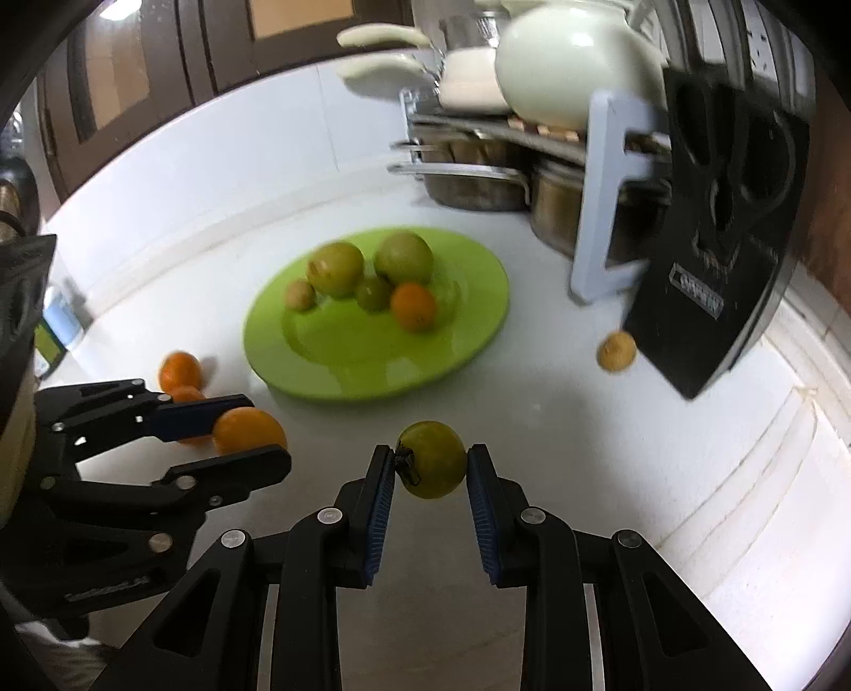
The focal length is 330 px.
Comparing the small yellow-green fruit and the plate, the more distant object is the plate.
